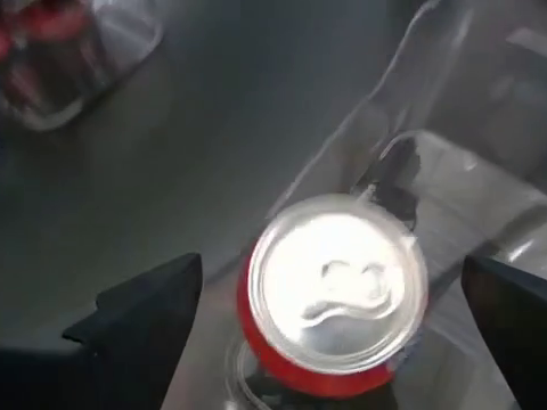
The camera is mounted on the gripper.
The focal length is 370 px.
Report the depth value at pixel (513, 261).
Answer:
24.1 cm
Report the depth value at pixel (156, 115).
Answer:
30.9 cm
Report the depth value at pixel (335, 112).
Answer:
30.3 cm
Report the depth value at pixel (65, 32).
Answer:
34.6 cm
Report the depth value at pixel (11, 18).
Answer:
32.6 cm
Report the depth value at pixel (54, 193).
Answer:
28.1 cm
